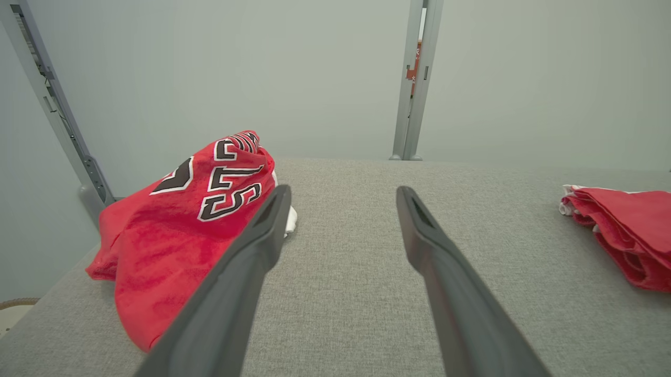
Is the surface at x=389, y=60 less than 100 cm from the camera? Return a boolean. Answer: True
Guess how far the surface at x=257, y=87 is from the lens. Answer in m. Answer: Approximately 0.708 m
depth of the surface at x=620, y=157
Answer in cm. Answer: Approximately 79.1 cm
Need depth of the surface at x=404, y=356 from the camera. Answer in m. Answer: Approximately 0.184 m
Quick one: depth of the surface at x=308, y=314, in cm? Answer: Approximately 21.0 cm
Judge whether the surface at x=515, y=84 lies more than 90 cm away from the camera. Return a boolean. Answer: False
